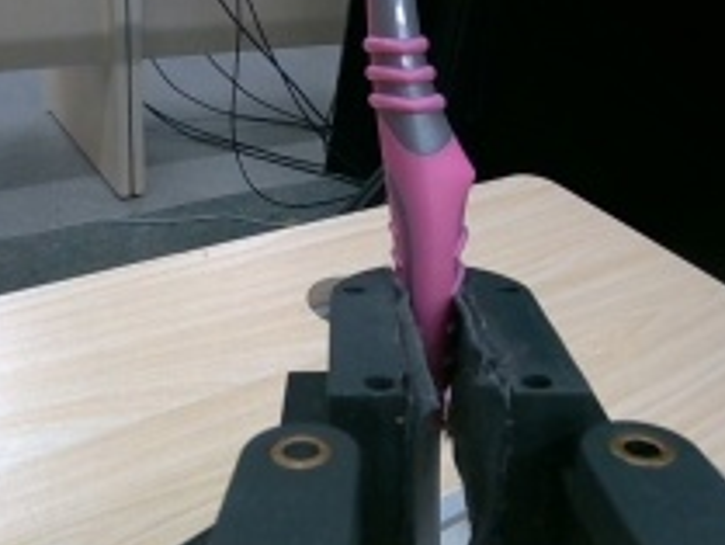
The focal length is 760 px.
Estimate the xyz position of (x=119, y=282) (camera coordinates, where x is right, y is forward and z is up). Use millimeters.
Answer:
(-138, 429, -6)

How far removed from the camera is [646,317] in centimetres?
46.6

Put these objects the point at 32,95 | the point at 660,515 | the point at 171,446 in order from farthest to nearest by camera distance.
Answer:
the point at 32,95, the point at 171,446, the point at 660,515

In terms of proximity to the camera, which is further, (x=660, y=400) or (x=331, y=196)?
(x=331, y=196)

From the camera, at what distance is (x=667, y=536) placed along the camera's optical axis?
59 mm

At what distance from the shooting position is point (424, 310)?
96 mm

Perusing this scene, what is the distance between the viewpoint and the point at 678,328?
1.513 feet

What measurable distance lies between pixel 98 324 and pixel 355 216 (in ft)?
0.653

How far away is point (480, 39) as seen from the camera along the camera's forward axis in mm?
1283

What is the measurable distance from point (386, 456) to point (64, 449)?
0.286 m

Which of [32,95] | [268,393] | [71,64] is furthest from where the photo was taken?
[32,95]

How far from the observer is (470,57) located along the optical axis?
1.293 m

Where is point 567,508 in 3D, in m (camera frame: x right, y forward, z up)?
(0.021, 0.078, -0.024)

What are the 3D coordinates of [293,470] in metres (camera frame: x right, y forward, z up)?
(-0.006, 0.068, -0.018)

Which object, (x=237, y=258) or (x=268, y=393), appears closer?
(x=268, y=393)

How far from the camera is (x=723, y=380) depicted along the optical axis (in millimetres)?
423

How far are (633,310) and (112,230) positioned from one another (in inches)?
53.11

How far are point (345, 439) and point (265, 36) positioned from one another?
1680mm

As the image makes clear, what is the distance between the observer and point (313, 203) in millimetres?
1800

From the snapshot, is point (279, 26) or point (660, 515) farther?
point (279, 26)

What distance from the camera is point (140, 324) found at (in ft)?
1.316

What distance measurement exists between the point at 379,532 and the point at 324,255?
405 millimetres

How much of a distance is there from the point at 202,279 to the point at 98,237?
1.234m
